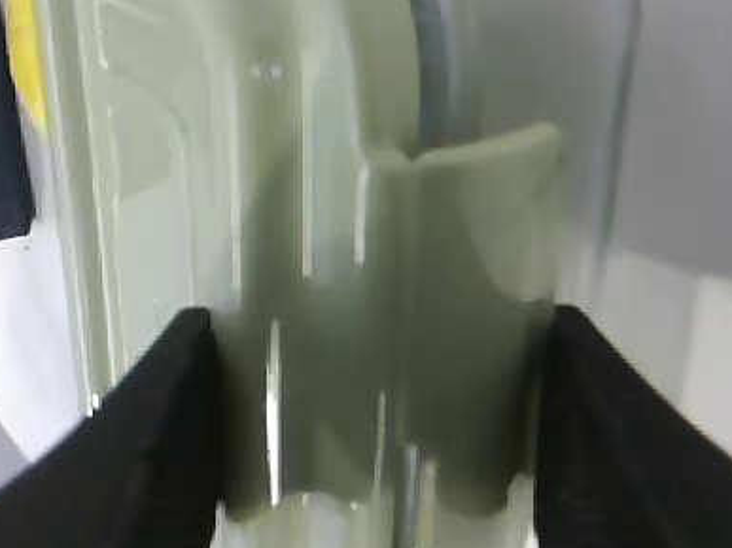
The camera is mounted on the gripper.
[request] Would point (598,499) be farther from the viewpoint than point (12,227)? Yes or no?
[reply] no
[request] Work out how far point (683,365) is from point (598,499). I need it in centimeters.
[reply] around 6.8 cm
[request] For the log: distance between point (12,227) and point (400,108)? I need it in centimeters.
[reply] around 37.1 cm
[request] what is distance of point (683,365) to the camera
I need it in centimeters.
[reply] around 15.0 cm
[request] Looking at this photo, is point (691,121) farther from the camera than point (326,252)? Yes or no?
[reply] yes
[request] Tell me how far into the scene point (309,280) sits, measured from the camera. I need it in centimeters.
[reply] around 9.7 cm
[request] is point (400,108) closer than 6 cm to the camera
Yes or no?
[reply] no
